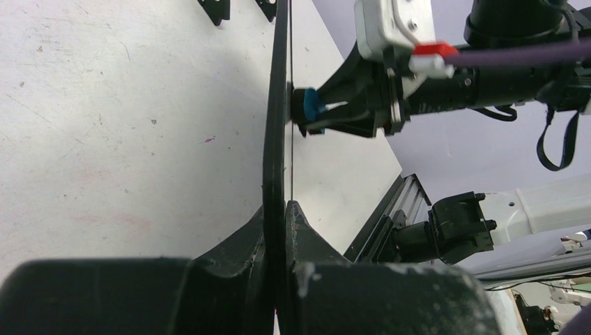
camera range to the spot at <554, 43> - 21.9 centimeters
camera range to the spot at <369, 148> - 62.2 centimeters
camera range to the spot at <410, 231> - 48.9 centimeters
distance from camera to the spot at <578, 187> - 37.6 centimeters
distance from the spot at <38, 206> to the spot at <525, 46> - 34.0 centimeters
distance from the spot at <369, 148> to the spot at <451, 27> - 30.6 centimeters
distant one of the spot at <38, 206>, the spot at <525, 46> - the spot at <525, 46>
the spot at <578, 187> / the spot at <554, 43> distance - 25.7 centimeters
